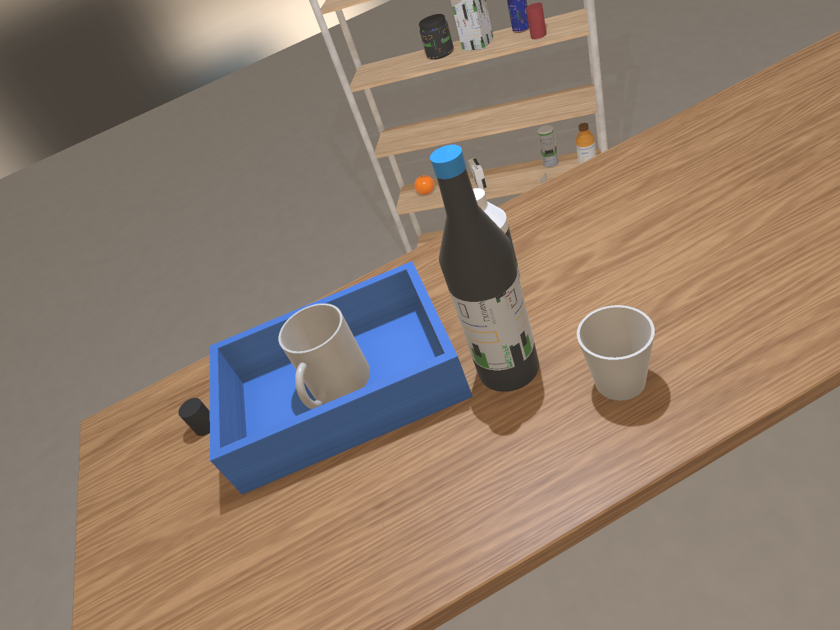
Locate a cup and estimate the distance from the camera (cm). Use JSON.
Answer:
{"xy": [616, 341], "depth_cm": 68.3}

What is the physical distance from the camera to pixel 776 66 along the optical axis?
1.056 m

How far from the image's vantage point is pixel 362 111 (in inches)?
136.81

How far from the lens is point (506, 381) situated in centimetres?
70.8

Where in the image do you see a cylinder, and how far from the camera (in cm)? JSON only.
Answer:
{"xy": [196, 416], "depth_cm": 79.3}

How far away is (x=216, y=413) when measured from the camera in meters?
0.729

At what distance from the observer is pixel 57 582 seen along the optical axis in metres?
1.727

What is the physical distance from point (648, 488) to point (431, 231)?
1.905 m

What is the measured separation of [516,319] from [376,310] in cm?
25.9

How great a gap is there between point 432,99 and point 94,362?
2.123 m

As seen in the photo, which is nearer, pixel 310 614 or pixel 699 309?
pixel 310 614

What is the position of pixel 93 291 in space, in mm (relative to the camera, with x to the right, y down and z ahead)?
(-1542, -111, 2873)

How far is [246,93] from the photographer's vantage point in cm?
428.5

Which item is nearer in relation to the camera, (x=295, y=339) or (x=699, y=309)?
(x=699, y=309)

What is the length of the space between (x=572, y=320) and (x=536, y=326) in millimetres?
46

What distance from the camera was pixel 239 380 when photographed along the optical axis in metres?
0.852

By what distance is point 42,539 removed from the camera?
185.8cm

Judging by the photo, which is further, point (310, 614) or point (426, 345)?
point (426, 345)

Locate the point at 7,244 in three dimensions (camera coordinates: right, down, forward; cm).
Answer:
(-242.7, -41.3, 357.6)
